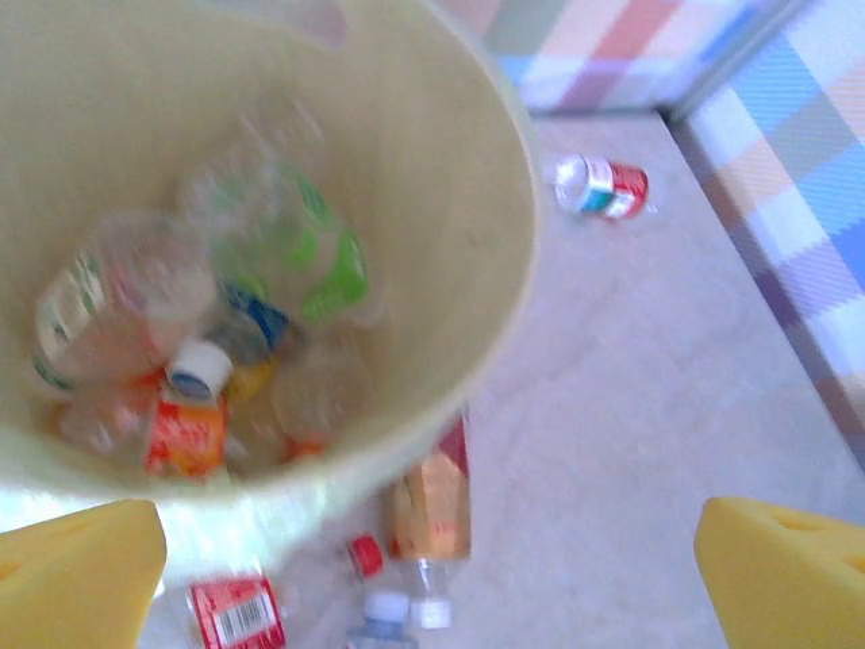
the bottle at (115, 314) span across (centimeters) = 7
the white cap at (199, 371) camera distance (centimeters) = 30
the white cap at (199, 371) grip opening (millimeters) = 30
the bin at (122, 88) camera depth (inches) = 11
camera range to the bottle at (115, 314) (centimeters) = 25
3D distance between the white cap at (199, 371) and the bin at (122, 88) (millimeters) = 163
